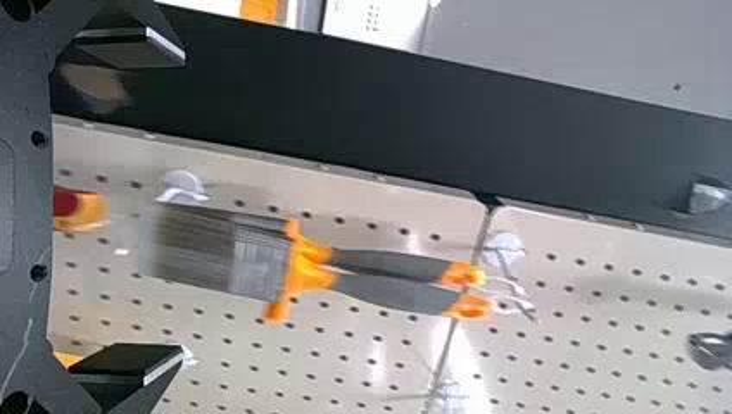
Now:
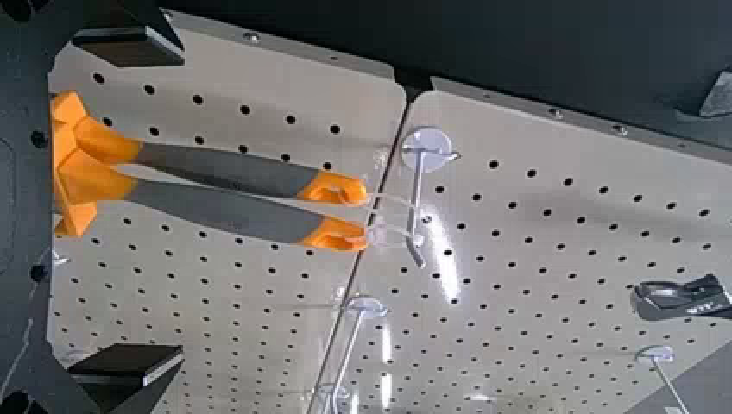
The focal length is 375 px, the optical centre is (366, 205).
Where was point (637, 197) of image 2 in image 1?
[664, 277]
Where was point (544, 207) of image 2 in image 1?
[594, 289]
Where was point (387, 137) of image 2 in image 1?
[471, 241]
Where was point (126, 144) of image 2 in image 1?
[324, 249]
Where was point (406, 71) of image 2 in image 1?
[480, 194]
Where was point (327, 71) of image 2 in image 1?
[432, 197]
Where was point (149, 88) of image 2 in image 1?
[306, 214]
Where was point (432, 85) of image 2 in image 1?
[501, 202]
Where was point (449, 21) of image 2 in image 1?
[506, 161]
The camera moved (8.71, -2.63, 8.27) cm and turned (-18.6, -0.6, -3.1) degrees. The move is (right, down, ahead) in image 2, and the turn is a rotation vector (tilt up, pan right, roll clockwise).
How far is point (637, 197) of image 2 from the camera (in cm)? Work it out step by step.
Same point in image 1: (664, 277)
Lens distortion: small
Without the rotation = (664, 277) rotated by (18.6, 0.6, 3.1) degrees = (665, 170)
Shift in x = 665 - 637 = 28 px
Pixels from centre = 665 - 366 = 299 px
Depth = (focal length × move right - pixels from centre × move ahead) / shift = (375 × 8.71 - 299 × 8.27) / 28 = (3266.25 - 2472.73) / 28 = 793.52 / 28 = 28.3 cm
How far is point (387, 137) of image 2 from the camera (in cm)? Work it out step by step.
Same point in image 1: (471, 241)
Lens distortion: small
Without the rotation = (471, 241) rotated by (18.6, 0.6, 3.1) degrees = (479, 124)
Shift in x = 479 - 387 = 92 px
Pixels from centre = 479 - 366 = 113 px
Depth = (focal length × move right - pixels from centre × move ahead) / shift = (375 × 8.71 - 113 × 8.27) / 92 = (3266.25 - 934.51) / 92 = 2331.74 / 92 = 25.3 cm
